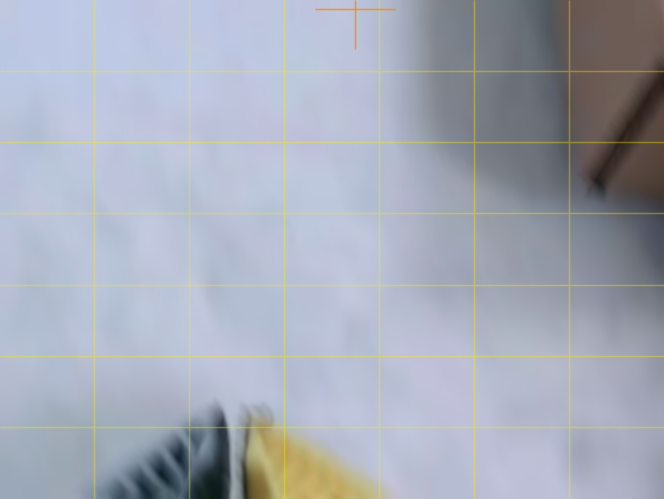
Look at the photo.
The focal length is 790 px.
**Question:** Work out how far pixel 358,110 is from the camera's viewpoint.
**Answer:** about 195 mm

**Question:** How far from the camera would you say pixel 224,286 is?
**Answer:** about 174 mm

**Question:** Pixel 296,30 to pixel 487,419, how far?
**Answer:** about 107 mm

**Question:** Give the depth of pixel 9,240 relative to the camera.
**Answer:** about 175 mm

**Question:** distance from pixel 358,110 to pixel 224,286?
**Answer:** about 56 mm

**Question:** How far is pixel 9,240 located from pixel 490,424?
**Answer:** about 113 mm

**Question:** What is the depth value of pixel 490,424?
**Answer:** about 165 mm

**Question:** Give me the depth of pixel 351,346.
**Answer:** about 170 mm

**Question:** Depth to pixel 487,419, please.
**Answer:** about 166 mm

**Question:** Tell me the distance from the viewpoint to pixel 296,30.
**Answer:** about 203 mm

